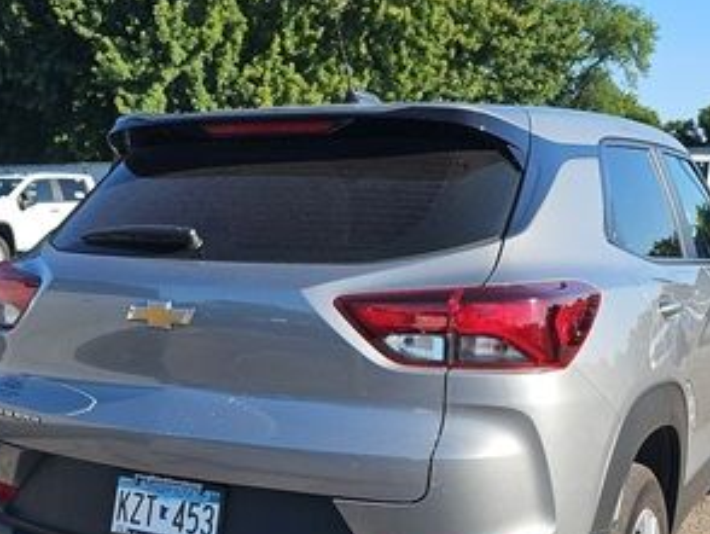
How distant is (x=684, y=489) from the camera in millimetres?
3522

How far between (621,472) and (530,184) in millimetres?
780

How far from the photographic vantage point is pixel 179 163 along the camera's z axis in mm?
3225

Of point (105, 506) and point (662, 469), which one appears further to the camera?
point (662, 469)

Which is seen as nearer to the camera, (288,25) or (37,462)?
(37,462)

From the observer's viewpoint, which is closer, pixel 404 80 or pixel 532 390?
pixel 532 390

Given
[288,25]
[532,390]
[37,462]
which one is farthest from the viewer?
[288,25]

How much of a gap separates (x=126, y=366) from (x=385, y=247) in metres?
0.77

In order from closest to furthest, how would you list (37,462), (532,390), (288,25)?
(532,390) → (37,462) → (288,25)

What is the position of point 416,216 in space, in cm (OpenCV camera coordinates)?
(15, -12, 270)

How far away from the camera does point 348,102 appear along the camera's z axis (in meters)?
3.21

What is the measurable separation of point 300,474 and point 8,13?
29.2m

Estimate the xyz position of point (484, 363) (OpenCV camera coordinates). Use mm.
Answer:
(298, 224, 2449)

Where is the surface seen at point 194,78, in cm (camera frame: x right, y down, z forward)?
(-414, -480, 2799)

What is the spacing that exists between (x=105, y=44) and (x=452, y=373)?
89.2 ft

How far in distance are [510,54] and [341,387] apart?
35.0 m

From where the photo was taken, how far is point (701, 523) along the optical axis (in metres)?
4.96

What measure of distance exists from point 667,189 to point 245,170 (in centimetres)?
169

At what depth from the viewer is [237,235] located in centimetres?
286

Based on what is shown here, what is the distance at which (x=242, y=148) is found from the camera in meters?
3.09

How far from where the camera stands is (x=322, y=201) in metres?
2.83

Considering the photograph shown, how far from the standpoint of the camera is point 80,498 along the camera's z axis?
283 centimetres

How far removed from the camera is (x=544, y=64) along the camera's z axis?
38.7m
